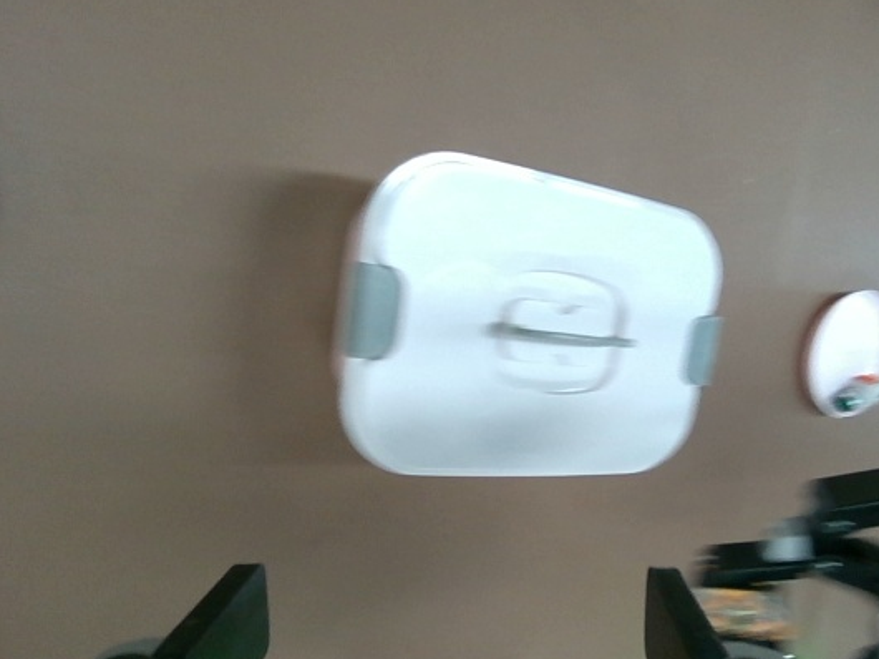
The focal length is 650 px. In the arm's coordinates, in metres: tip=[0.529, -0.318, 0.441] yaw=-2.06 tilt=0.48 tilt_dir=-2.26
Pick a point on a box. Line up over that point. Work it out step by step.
Box: pixel (524, 319)
Where the gripper would land: (249, 353)
Error right in the picture ≈ 0.185 m
Error up in the picture ≈ 0.031 m
Picture right, in the arm's axes = (cos(yaw), sin(yaw)) = (cos(-2.06), sin(-2.06)) = (-0.470, -0.883)
Picture up, in the arm's axes = (-sin(yaw), cos(yaw)) = (0.883, -0.470)
Move = error right · picture right + error up · picture up = 0.185 · (-0.470, -0.883) + 0.031 · (0.883, -0.470) = (-0.060, -0.178) m
Target = tip + move = (0.529, -0.318) + (-0.060, -0.178) = (0.469, -0.496) m
Length of the move = √((-0.060)² + (-0.178)²) = 0.188 m
Lined up already (within 0.02 m)? 0.188 ≥ 0.02, so no
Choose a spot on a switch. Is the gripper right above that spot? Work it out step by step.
Switch: pixel (740, 610)
Where the gripper would land: (249, 353)
Error right in the picture ≈ 0.166 m
Error up in the picture ≈ -0.082 m
Picture right, in the arm's axes = (cos(yaw), sin(yaw)) = (cos(-2.06), sin(-2.06)) = (-0.470, -0.883)
Picture up, in the arm's axes = (-sin(yaw), cos(yaw)) = (0.883, -0.470)
Move = error right · picture right + error up · picture up = 0.166 · (-0.470, -0.883) + (-0.082) · (0.883, -0.470) = (-0.150, -0.108) m
Target = tip + move = (0.529, -0.318) + (-0.150, -0.108) = (0.379, -0.426) m
Length of the move = √((-0.150)² + (-0.108)²) = 0.185 m
Lined up (within 0.02 m)? 0.185 ≥ 0.02, so no
